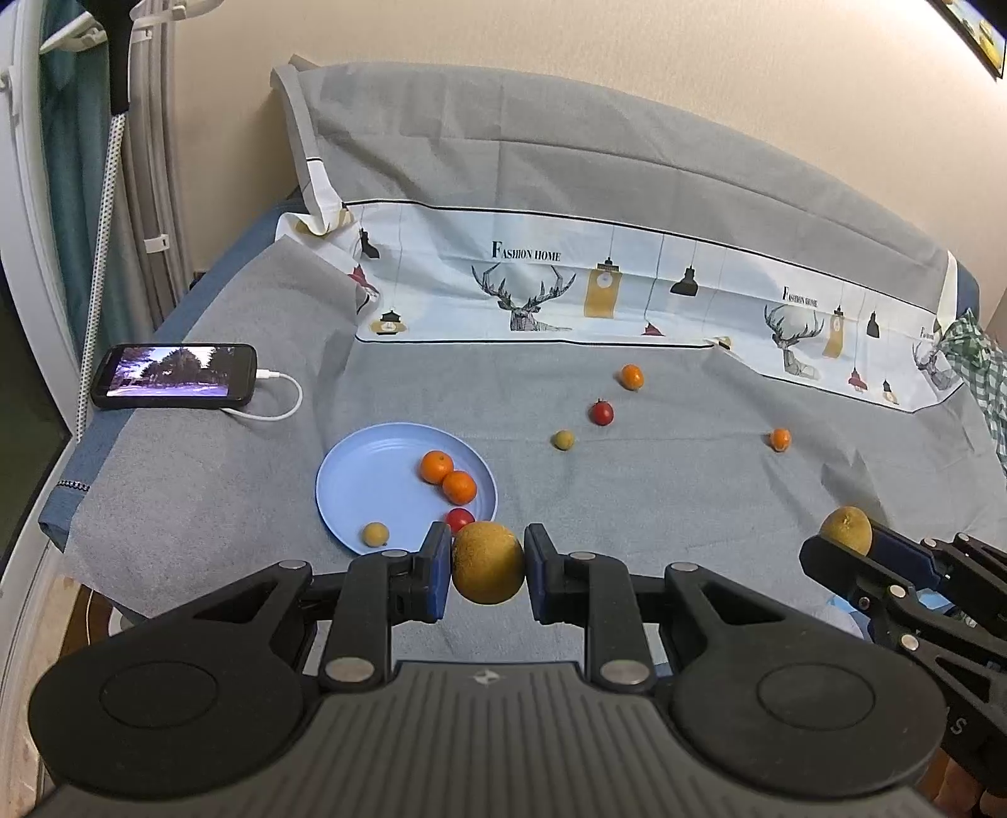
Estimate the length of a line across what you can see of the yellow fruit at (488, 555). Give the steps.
Real size: about 2.4 cm
Opposite edges: (488, 522), (488, 604)
Apparent size = 604 - 522 = 82 px
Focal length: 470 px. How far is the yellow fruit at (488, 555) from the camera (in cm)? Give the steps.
Depth = focal length * real size / apparent size = 470 * 2.4 / 82 = 13.8 cm
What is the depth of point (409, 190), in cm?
69.4
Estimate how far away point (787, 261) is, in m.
0.790
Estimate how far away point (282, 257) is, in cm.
48.6
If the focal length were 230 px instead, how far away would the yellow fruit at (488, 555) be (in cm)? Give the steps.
Depth = focal length * real size / apparent size = 230 * 2.4 / 82 = 6.7 cm
